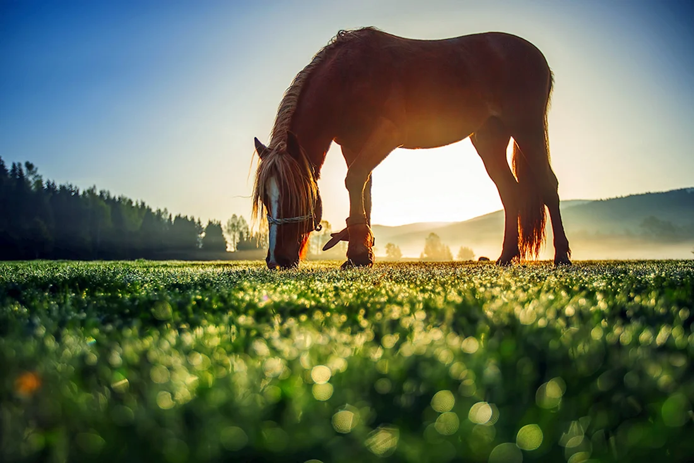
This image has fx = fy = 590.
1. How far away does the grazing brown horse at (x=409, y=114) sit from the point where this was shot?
I'd say 379.8 centimeters.
